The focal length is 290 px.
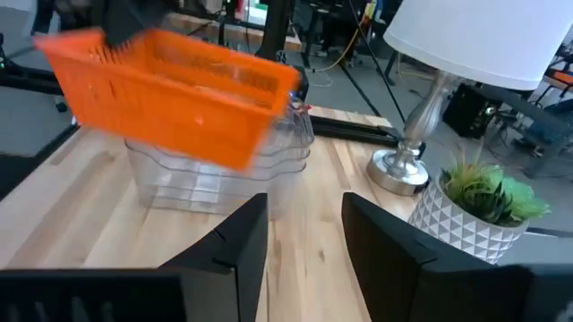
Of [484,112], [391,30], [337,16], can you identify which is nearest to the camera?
[391,30]

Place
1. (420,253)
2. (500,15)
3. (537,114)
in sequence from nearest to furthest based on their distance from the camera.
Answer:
(420,253)
(500,15)
(537,114)

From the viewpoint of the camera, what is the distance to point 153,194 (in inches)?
16.80

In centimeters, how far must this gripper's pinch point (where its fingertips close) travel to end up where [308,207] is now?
41.2

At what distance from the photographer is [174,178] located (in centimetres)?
41.1

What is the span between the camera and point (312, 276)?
0.398m

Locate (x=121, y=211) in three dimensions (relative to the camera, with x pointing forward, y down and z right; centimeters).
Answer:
(42.0, 7.4, -23.7)

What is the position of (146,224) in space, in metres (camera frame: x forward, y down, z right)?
(0.410, 0.091, -0.195)

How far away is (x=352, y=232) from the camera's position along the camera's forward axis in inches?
3.70

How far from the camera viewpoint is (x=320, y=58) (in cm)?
472.3

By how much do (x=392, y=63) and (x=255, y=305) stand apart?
16.993ft

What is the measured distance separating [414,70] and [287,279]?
5.487 meters

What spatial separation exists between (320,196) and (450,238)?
22.2cm

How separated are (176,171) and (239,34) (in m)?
1.382

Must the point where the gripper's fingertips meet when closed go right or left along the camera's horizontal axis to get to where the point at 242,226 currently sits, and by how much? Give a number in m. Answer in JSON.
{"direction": "left", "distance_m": 0.022}

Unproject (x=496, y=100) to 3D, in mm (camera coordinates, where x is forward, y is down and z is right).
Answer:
(3291, -684, 2405)

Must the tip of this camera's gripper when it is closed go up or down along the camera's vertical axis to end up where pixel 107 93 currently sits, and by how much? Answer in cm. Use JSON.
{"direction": "up", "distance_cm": 5.9}

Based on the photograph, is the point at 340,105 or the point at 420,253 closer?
the point at 420,253

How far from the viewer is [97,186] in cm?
45.1

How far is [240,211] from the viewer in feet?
0.293

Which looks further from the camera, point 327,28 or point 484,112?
point 327,28

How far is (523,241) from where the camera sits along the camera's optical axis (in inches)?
80.40

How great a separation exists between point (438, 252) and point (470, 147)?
384.3 cm

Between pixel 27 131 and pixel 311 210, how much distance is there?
2.202 m

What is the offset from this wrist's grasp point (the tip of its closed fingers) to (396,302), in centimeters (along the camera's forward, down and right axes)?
(-4.1, 1.5, 1.6)

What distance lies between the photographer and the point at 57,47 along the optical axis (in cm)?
16.8

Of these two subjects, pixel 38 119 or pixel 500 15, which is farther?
pixel 38 119
